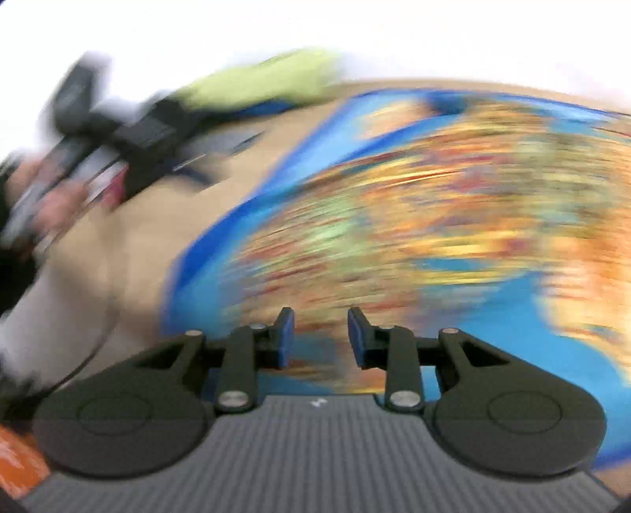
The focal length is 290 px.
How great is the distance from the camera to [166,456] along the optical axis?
4.0 centimetres

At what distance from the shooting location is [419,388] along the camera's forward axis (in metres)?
0.064

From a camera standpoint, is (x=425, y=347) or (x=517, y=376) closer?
(x=517, y=376)

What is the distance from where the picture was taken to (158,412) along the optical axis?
52mm

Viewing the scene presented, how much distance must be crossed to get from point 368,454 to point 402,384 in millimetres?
25

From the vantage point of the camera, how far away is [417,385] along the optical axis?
66mm

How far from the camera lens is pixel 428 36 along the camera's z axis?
58.1 centimetres

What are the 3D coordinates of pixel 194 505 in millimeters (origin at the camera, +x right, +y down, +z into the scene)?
(-20, 37, 31)

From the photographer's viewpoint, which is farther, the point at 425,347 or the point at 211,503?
the point at 425,347

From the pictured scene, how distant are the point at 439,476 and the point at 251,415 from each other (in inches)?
1.55

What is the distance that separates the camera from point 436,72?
0.658 m

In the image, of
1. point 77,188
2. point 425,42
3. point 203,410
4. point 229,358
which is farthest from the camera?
point 425,42

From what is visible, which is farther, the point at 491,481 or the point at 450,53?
the point at 450,53

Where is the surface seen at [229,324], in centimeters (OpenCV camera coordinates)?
(-9.2, 5.6, 28.0)

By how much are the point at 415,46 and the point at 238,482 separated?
0.923 m

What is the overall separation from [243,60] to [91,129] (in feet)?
2.671

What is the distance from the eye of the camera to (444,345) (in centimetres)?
8.7

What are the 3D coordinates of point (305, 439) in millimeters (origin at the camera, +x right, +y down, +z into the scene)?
(-3, 33, 49)

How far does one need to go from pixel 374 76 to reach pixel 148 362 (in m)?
0.912

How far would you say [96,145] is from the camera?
19.4 cm

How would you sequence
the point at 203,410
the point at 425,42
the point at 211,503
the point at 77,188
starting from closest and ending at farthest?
the point at 211,503 → the point at 203,410 → the point at 77,188 → the point at 425,42

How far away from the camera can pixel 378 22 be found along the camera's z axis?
591 mm

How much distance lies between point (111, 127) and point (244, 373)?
252 mm
